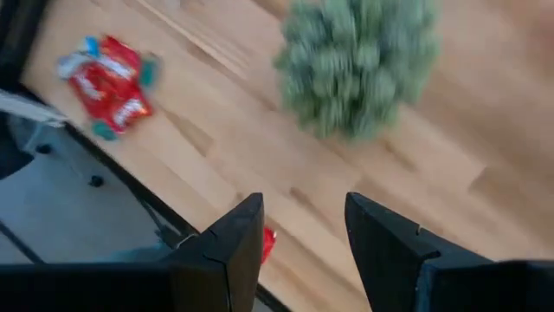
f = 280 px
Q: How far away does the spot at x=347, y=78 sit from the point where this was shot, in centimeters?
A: The depth is 22.3cm.
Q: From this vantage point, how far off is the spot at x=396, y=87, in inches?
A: The camera is 9.4in from the spot at x=396, y=87.
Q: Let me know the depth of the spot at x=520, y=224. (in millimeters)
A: Estimated at 320mm.
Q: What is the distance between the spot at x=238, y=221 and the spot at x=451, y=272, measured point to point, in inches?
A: Straight line: 2.0in.
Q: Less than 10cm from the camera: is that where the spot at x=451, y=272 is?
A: yes
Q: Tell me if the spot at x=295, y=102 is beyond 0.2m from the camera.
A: yes
